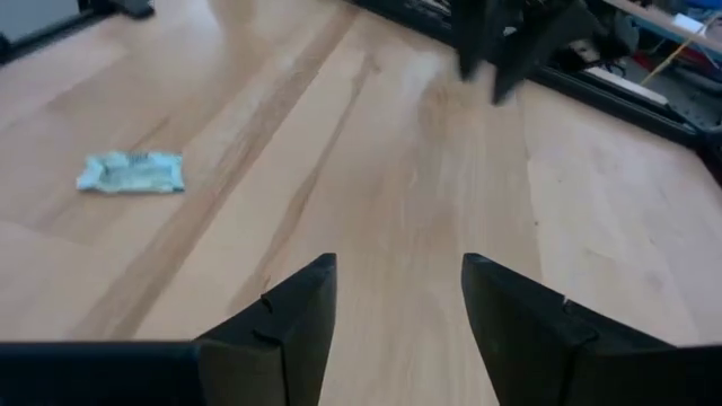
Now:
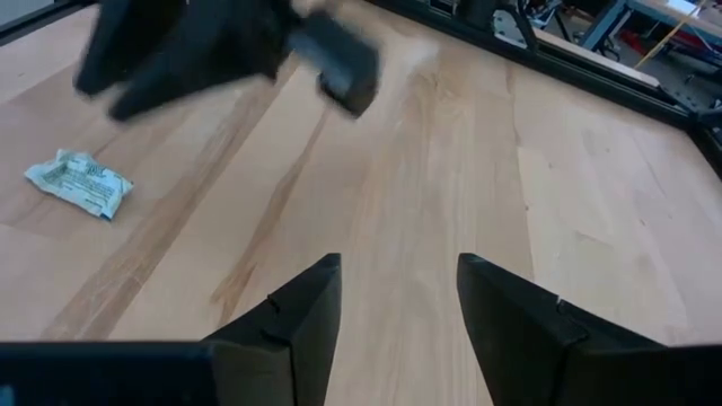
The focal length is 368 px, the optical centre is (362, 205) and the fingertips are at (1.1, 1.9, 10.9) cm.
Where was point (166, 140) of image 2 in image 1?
[188, 146]
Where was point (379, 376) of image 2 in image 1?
[392, 383]
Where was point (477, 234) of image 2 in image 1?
[487, 245]
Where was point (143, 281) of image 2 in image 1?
[163, 287]
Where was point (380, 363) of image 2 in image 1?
[393, 371]
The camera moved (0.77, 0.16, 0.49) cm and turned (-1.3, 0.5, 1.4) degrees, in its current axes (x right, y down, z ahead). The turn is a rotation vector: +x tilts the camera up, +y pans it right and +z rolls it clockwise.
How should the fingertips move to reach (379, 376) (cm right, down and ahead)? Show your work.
Same point in image 1: (392, 383)
Lens distortion: small
With the camera's turn undone = (392, 383) rotated by (1.3, -0.5, -1.4) degrees = (393, 372)
Parallax in x = 393 - 379 = 14 px
Pixels from centre = 393 - 362 = 31 px
Depth = (focal length * move right - pixels from centre * move ahead) / parallax = (368 * 0.77 - 31 * 0.49) / 14 = (283.36 - 15.19) / 14 = 268.17 / 14 = 19.2 cm
Right of the camera = (x - centre x) * depth / focal length = (379 - 362) * 19.2 / 368 = 0.9 cm
Down from the camera = (y - centre y) * depth / focal length = (376 - 205) * 19.2 / 368 = 8.9 cm
Offset = (right, down, depth) - fingertips = (0.9, 8.9, 19.2) - (1.1, 1.9, 10.9) = (-0.2, 7.0, 8.3) cm
Would closing now pinch that exact spot? no
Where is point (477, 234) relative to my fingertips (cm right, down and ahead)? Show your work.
Same point in image 1: (487, 245)
Lens distortion: small
With the camera's turn undone = (487, 245) rotated by (1.3, -0.5, -1.4) degrees = (484, 233)
Parallax in x = 484 - 477 = 7 px, too small to triangulate
Depth ~ 27.7 cm
Right of the camera = (x - centre x) * depth / focal length = (477 - 362) * 27.7 / 368 = 8.7 cm
Down from the camera = (y - centre y) * depth / focal length = (234 - 205) * 27.7 / 368 = 2.2 cm
Offset = (right, down, depth) - fingertips = (8.7, 2.2, 27.7) - (1.1, 1.9, 10.9) = (7.6, 0.3, 16.8) cm
Would closing now pinch that exact spot? no
